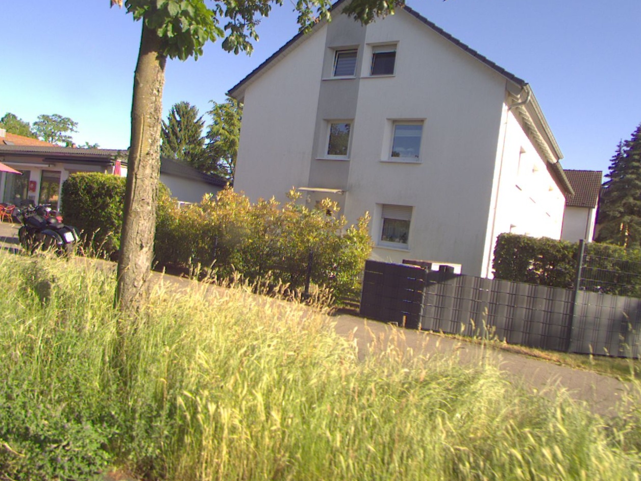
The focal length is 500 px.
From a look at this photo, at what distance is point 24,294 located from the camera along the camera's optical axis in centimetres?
506

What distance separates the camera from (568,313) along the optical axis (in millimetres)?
8729

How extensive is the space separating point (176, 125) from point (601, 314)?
69423mm

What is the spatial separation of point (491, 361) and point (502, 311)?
174 centimetres

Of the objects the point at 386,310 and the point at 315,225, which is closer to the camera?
the point at 386,310

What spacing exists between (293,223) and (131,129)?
678cm

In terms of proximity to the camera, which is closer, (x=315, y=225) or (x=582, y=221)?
(x=315, y=225)

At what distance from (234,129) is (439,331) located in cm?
4906

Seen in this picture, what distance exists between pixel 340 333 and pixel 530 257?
7693 millimetres

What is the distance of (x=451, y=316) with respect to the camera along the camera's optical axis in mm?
8936

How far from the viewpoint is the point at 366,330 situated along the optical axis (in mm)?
8190

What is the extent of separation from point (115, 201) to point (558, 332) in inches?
408

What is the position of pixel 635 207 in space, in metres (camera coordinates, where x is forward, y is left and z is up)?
(45.99, -27.72, 2.85)

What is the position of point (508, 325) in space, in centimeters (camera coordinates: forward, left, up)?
(882, -321, -139)

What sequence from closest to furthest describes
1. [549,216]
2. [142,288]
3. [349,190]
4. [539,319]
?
[142,288], [539,319], [349,190], [549,216]

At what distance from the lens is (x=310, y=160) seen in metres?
18.5

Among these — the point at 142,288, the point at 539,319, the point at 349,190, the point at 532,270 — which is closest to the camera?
the point at 142,288

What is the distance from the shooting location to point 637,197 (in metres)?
46.0

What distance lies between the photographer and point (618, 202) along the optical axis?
4649 centimetres

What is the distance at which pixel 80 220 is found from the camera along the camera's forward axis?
43.6ft

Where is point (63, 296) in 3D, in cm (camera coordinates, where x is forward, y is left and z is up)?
(504, 265, -55)

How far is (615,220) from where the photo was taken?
45.8m

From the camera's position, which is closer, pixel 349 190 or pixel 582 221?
pixel 349 190
